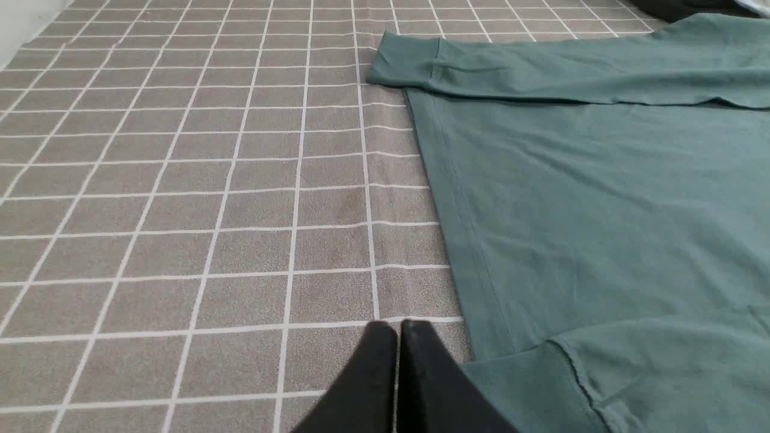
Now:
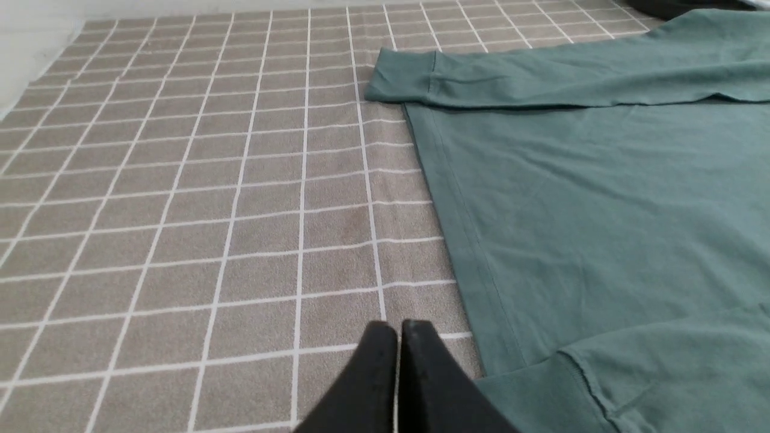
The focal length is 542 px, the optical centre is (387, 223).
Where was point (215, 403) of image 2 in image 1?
[201, 372]
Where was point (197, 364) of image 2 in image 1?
[184, 332]
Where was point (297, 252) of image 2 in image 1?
[291, 229]
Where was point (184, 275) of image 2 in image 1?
[174, 245]
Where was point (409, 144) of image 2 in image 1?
[408, 129]
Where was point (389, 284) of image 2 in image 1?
[382, 265]
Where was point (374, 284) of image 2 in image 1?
[367, 264]
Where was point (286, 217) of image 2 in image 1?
[281, 193]
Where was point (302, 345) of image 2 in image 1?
[292, 320]
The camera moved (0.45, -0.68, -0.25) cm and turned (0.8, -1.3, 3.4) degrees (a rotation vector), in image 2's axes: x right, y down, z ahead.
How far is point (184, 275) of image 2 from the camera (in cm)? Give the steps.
Match in image 1: (174, 245)
Lens distortion: small
Without the rotation = (174, 245) rotated by (-0.8, 1.3, -3.4) degrees = (190, 264)
Parallax in y = 264 - 275 = -11 px
Pixels from centre = 264 - 223 = 41 px
Depth = (focal length * move down - pixels from centre * move ahead) / parallax = (542 * (-0.68) - 41 * (-0.25)) / (-11) = (-368.56 - (-10.25)) / (-11) = -358.31 / (-11) = 32.6 cm
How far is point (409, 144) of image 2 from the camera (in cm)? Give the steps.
Match in image 1: (408, 129)
Lens distortion: small
Without the rotation = (408, 129) rotated by (-0.8, 1.3, -3.4) degrees = (415, 135)
Parallax in y = 135 - 144 = -9 px, too small to triangulate
Depth by eye: about 44.2 cm
